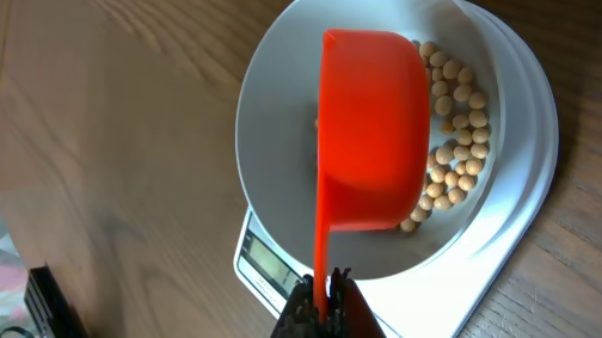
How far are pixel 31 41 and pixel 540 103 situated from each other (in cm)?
72.3

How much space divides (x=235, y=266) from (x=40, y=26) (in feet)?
1.792

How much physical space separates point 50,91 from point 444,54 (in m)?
0.596

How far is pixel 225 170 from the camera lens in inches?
12.76

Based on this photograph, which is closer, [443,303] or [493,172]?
[493,172]

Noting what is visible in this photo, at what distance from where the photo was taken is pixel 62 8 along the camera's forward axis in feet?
1.788

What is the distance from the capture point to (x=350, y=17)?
0.163 metres

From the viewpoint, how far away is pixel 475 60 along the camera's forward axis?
14.7 cm

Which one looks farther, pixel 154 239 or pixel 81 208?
pixel 81 208

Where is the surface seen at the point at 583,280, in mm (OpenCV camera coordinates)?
(126, 49, 166)

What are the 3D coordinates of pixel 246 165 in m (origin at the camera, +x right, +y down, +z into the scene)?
(-0.026, -0.002, 0.186)

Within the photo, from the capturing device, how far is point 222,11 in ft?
1.068

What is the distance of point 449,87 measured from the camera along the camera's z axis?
159 millimetres

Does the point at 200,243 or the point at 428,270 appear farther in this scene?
the point at 200,243

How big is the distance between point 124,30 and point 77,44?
12.8 centimetres

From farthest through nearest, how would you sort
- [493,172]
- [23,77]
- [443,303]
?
[23,77]
[443,303]
[493,172]

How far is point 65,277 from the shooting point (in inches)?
21.52

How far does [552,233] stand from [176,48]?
1.100 feet

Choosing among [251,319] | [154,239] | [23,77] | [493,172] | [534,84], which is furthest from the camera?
[23,77]

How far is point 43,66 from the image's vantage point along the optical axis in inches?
23.22

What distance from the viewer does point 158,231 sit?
39.0 cm

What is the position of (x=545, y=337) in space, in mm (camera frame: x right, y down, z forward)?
(115, 79, 176)

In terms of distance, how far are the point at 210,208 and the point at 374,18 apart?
8.99 inches
